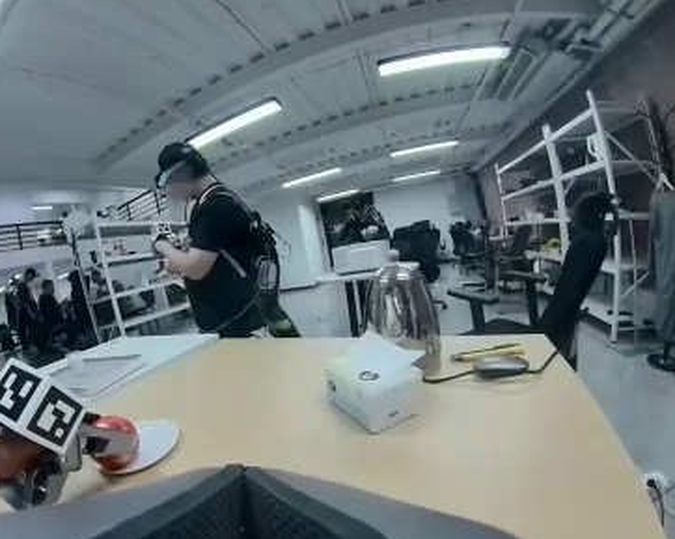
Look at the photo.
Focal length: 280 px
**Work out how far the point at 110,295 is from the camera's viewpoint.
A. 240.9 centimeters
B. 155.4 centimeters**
A.

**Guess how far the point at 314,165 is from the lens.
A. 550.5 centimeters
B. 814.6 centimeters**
A.

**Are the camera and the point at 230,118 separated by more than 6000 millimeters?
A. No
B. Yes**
A.

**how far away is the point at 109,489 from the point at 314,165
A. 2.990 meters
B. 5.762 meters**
B.

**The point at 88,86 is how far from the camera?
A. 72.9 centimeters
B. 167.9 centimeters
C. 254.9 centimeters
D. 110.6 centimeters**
B.

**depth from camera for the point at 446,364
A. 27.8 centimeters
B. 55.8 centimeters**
B.

